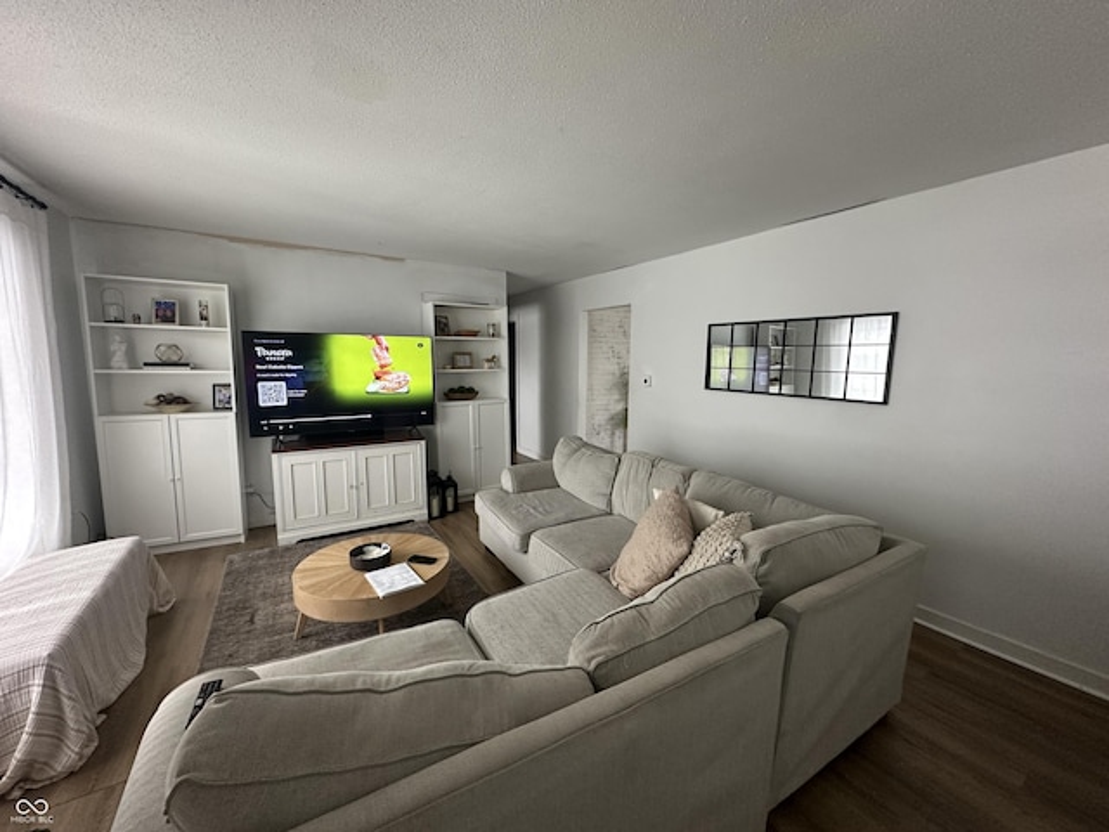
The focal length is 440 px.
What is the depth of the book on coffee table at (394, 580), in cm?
212.7
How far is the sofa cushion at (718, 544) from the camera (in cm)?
169.8
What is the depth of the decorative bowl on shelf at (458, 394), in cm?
447.3
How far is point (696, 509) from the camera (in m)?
1.954
